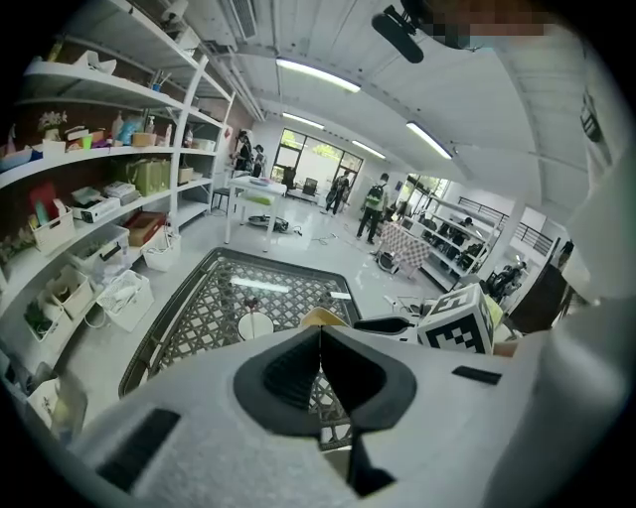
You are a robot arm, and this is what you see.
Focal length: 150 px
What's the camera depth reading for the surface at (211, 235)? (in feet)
I'd say 5.6 feet.
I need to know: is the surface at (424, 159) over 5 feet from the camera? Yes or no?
Yes.
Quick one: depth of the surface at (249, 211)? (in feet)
9.2 feet or so.
